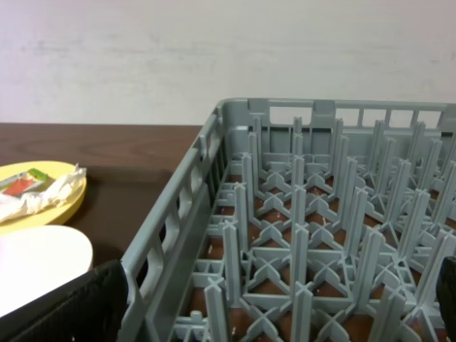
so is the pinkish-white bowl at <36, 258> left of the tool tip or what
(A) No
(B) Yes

(B) Yes

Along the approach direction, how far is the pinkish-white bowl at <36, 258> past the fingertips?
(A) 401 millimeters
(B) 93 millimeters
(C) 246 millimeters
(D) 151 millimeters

(D) 151 millimeters

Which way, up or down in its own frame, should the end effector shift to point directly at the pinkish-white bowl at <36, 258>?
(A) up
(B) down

(B) down

